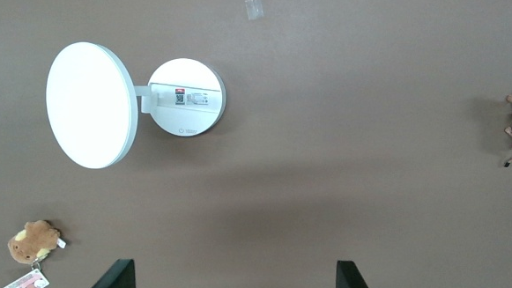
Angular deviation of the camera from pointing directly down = 10 deg
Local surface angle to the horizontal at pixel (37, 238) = 32 deg
